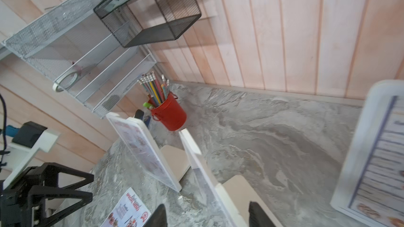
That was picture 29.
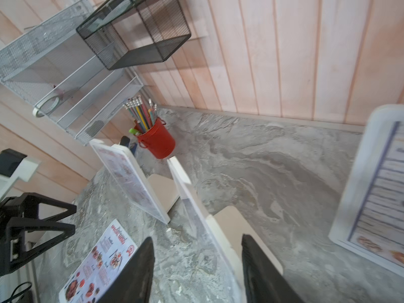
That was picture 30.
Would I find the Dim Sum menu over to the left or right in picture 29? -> Right
